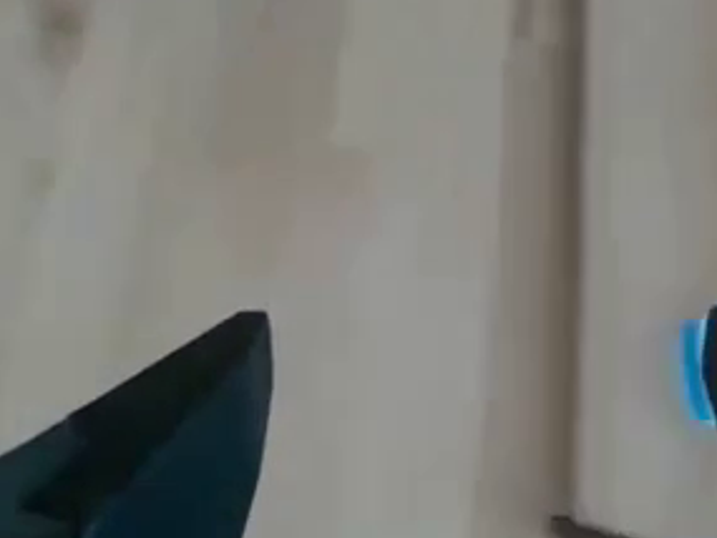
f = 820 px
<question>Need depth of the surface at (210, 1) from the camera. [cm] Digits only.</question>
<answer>46.6</answer>
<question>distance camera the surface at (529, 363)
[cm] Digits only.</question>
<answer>42.7</answer>
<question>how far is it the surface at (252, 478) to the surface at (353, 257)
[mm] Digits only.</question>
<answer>341</answer>
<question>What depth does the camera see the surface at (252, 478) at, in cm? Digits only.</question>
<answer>9.6</answer>
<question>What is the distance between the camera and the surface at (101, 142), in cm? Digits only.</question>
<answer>44.4</answer>
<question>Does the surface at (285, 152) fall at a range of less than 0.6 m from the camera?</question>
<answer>yes</answer>
